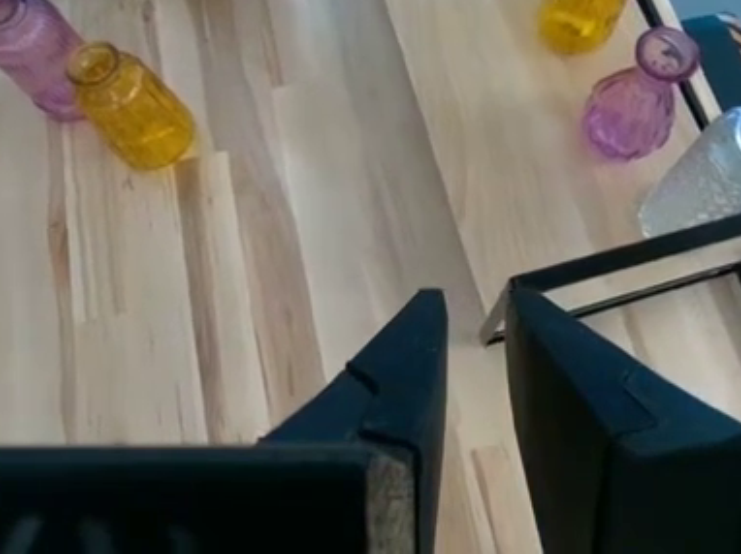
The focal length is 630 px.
Robot, how far are your fingertips from the small amber vase near 140,117, in cm? A rough figure will do. Digits only. 41
